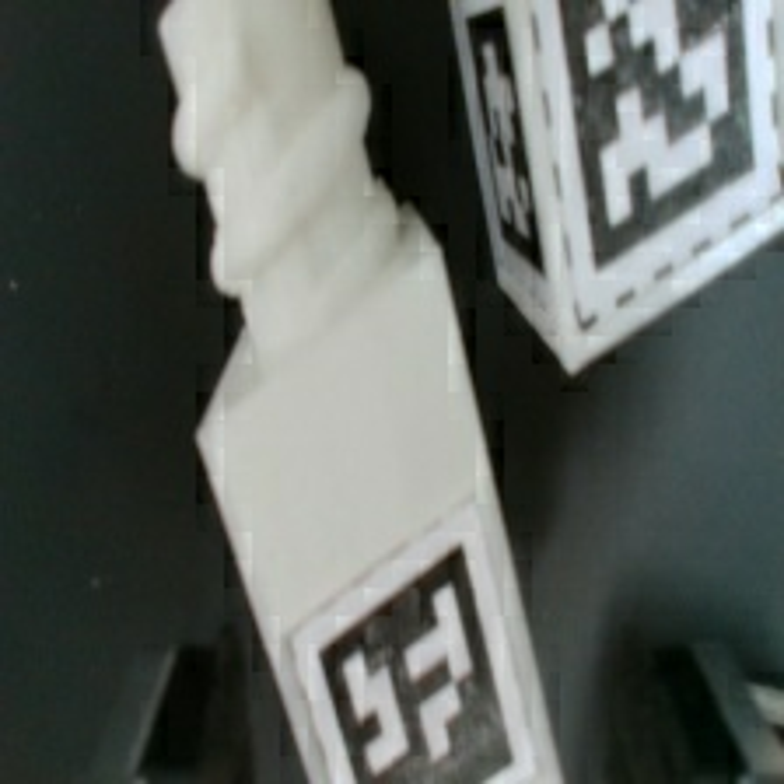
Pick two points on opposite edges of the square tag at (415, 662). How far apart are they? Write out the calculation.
Actual size ~ 2.6 cm
Opposite edges: (306, 688), (507, 642)
Size in the image = sqrt((507 - 306)**2 + (688 - 642)**2) = 206 px
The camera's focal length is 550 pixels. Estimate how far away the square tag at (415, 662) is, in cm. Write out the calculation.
Distance = focal length * actual size / size in the image = 550 * 2.6 / 206 = 6.9 cm
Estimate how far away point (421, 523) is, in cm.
6.9
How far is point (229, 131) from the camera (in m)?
0.065
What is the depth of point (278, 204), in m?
0.066
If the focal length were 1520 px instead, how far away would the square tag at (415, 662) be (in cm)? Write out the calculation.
Distance = focal length * actual size / size in the image = 1520 * 2.6 / 206 = 19.2 cm
